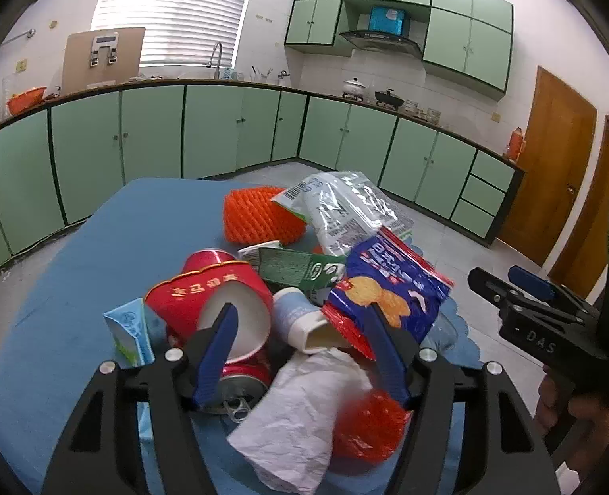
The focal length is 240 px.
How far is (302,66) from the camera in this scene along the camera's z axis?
8.226ft

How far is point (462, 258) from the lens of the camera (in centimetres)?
149.3

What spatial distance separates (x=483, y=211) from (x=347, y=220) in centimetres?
206.7

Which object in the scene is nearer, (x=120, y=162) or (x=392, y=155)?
(x=120, y=162)

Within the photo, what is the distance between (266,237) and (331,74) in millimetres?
2960

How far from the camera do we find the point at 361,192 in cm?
26.5

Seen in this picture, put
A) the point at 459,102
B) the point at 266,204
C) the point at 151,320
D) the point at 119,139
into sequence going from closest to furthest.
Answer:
the point at 151,320 < the point at 266,204 < the point at 119,139 < the point at 459,102

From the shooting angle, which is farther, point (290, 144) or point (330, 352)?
point (290, 144)

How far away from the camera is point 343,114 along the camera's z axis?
2.037 metres

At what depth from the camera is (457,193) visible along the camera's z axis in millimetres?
1741

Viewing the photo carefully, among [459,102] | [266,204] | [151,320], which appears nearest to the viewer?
[151,320]

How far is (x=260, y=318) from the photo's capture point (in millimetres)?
140

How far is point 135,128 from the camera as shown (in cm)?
102.5

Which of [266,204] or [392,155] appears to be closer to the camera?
[266,204]

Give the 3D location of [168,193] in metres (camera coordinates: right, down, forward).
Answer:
(-0.257, -0.103, 0.404)

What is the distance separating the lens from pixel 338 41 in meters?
1.837

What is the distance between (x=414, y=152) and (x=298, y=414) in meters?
2.162

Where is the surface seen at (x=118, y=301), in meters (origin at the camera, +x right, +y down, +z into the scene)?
(-0.196, 0.057, 0.197)

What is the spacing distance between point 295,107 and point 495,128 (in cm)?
205.8

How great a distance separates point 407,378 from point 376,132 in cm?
224.7

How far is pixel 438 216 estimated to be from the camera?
6.325 ft

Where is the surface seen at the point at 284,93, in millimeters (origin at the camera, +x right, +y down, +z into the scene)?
(-173, -1376, 1866)

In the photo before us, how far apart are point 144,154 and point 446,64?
7.923ft
